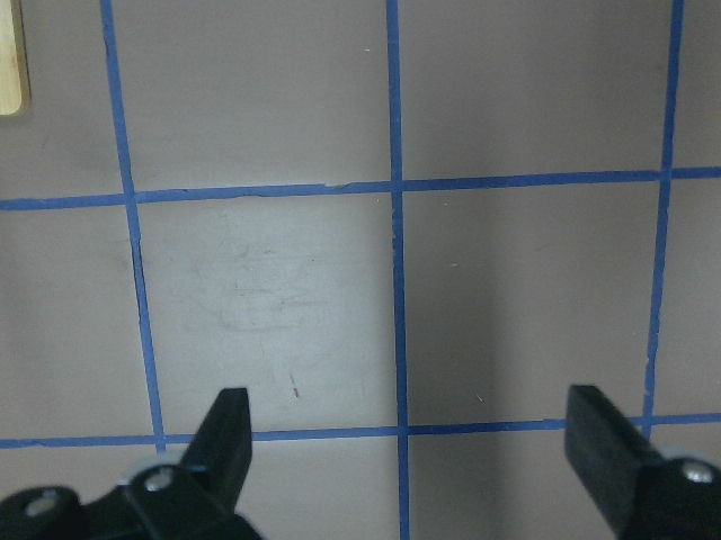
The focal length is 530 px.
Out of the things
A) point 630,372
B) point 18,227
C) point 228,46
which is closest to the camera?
point 228,46

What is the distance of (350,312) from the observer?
19.30 inches

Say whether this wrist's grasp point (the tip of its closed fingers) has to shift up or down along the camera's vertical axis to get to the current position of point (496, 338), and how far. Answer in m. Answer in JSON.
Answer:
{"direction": "down", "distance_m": 0.027}

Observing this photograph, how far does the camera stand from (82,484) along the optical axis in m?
0.525

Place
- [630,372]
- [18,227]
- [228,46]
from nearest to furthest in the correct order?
[228,46] → [18,227] → [630,372]

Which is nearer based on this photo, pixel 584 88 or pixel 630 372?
pixel 584 88

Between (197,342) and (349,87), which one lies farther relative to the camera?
(197,342)

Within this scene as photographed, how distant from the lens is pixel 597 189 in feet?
1.534

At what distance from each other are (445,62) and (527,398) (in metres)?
0.320

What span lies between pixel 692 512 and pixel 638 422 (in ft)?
1.602

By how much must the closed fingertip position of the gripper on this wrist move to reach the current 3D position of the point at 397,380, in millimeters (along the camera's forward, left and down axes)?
(345, -15, 69)

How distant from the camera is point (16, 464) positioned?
52.1 centimetres

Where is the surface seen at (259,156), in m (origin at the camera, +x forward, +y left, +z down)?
(0.461, 0.096, -0.097)

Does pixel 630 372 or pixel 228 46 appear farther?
pixel 630 372

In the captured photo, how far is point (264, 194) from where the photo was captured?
467 millimetres

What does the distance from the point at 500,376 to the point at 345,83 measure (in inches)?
11.96

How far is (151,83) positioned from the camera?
448 mm

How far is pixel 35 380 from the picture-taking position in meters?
0.503

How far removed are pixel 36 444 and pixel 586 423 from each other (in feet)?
1.838

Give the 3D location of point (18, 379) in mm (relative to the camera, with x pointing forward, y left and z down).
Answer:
(502, 336, 107)

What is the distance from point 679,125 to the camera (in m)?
0.457

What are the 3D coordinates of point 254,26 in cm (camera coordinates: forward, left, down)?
(43.9, 9.6, -20.2)

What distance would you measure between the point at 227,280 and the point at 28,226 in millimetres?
183

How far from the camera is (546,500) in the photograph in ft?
1.743

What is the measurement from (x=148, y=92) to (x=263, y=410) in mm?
306

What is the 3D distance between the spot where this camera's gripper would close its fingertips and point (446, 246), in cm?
32.9

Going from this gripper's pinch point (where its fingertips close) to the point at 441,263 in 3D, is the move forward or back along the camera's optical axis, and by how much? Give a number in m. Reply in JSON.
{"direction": "forward", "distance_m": 0.322}
